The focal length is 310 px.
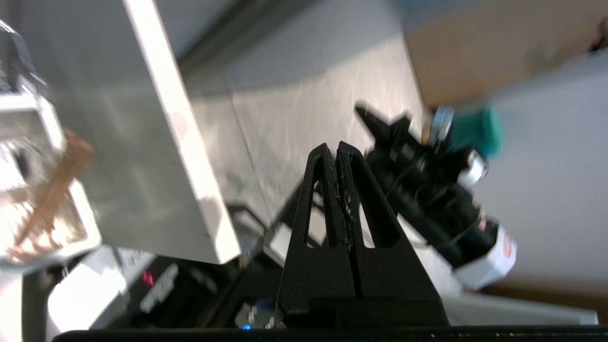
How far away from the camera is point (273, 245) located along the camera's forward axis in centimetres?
53.1

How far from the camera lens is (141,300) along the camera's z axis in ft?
2.042

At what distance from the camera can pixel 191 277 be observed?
2.358ft

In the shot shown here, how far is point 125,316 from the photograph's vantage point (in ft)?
1.980

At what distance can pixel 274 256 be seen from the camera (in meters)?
0.529
